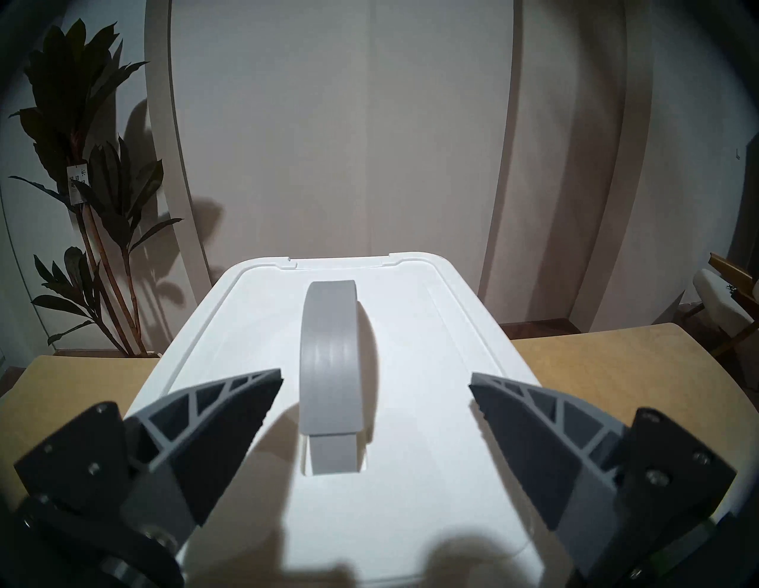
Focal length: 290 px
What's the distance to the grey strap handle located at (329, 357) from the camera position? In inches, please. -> 5 in.
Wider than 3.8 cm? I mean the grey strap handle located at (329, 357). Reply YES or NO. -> NO.
